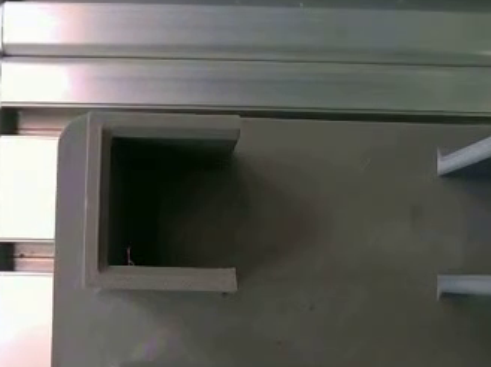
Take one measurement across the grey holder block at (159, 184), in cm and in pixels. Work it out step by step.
Physical span: about 3.9 cm
Edge pixels: (158, 290), (161, 116)
Apparent span = sqrt((161 - 158)^2 + (290 - 116)^2) = 174 px
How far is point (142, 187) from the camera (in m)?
0.17
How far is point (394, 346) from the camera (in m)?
0.17
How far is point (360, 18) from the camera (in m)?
0.17
